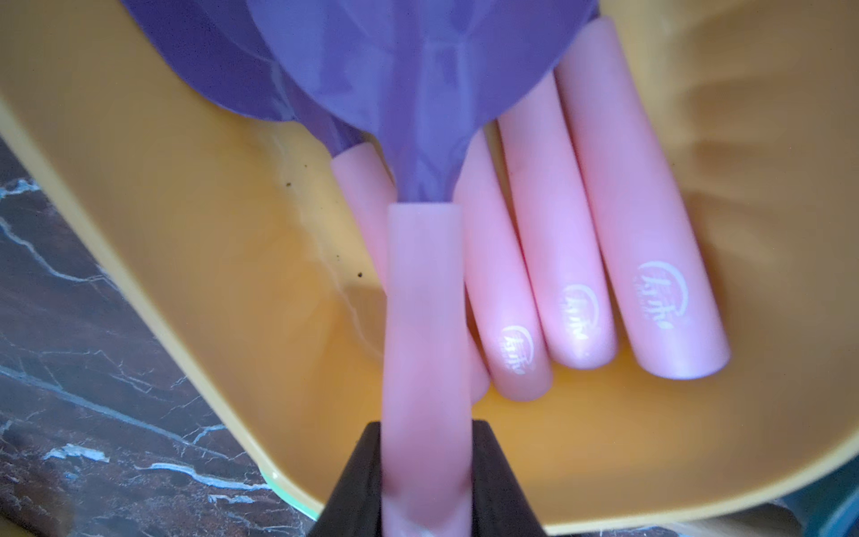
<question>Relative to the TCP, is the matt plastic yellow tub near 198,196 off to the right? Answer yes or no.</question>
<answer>no</answer>
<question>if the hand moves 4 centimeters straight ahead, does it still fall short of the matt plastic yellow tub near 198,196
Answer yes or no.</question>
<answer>no</answer>
